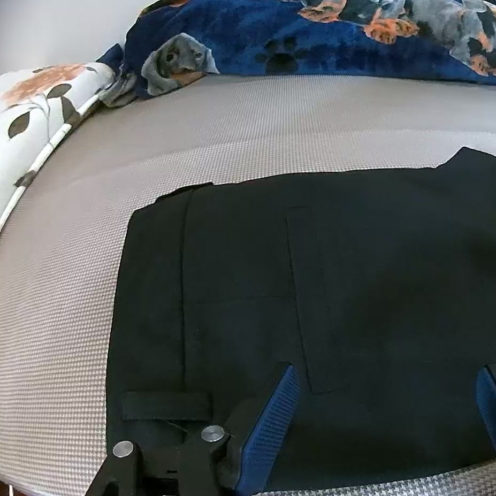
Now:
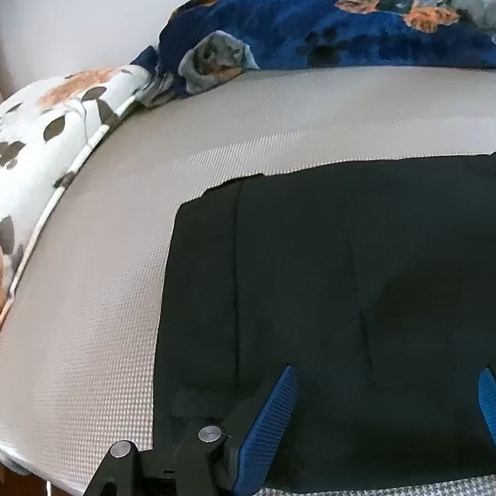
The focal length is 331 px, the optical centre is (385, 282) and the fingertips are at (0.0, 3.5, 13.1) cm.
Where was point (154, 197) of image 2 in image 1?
[110, 200]
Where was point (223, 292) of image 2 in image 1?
[168, 298]
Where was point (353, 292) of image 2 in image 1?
[293, 301]
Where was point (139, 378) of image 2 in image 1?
[92, 381]
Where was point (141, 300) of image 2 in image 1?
[93, 303]
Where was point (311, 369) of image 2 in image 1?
[255, 373]
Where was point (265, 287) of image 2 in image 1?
[207, 293]
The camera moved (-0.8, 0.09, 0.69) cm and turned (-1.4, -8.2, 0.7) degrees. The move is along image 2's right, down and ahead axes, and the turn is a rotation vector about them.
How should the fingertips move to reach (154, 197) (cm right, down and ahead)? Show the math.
In image 1: (110, 200)
Lens distortion: too large to triangulate
Depth ≈ 24.3 cm
Right of the camera ≈ -21.2 cm
Down from the camera ≈ -7.8 cm
Offset = (right, down, depth) - fingertips = (-21.2, -7.8, 24.3) - (0.0, 3.5, 13.1) = (-21.2, -11.3, 11.2) cm
If I closed now, would that point be between the fingertips? no
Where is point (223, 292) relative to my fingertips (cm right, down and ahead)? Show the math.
In image 1: (168, 298)
Lens distortion: too large to triangulate
Depth ≈ 15.6 cm
Right of the camera ≈ -8.3 cm
Down from the camera ≈ 0.6 cm
Offset = (right, down, depth) - fingertips = (-8.3, 0.6, 15.6) - (0.0, 3.5, 13.1) = (-8.3, -2.9, 2.5) cm
If I closed now, would that point be between the fingertips? no
